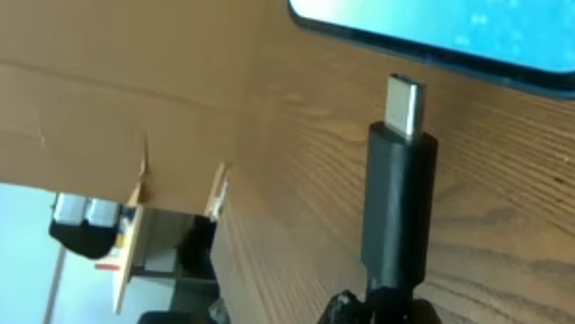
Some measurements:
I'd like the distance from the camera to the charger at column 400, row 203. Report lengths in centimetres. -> Depth: 9.2 centimetres.
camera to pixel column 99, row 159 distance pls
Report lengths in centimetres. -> I'd estimate 86.1 centimetres.
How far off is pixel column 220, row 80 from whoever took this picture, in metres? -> 0.874 metres from the camera.
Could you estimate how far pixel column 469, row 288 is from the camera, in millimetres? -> It's about 290 millimetres away.
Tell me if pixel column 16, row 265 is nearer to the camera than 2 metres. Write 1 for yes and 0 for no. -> 0
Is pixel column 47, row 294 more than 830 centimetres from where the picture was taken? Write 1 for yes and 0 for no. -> 0
